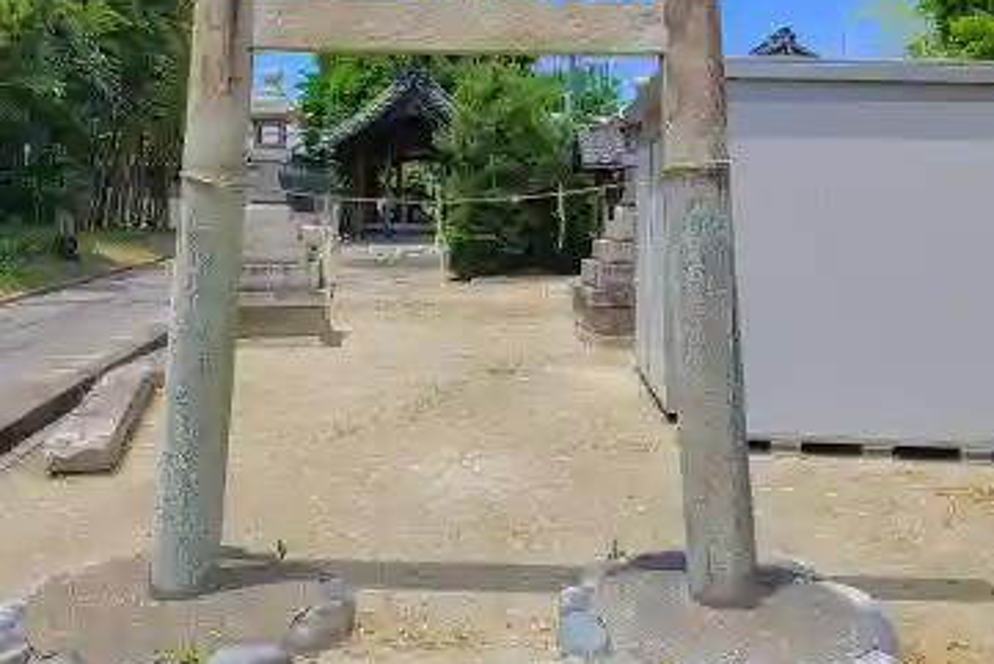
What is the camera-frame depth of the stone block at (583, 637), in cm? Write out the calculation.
Opposite edges: (557, 633), (607, 633)
Real size across the view ≈ 20.2 cm
Apparent size = 607 - 557 = 50 px
Focal length ≈ 1150 px
Distance from the camera = focal length * real size / apparent size = 1150 * 20.2 / 50 = 464.6 cm
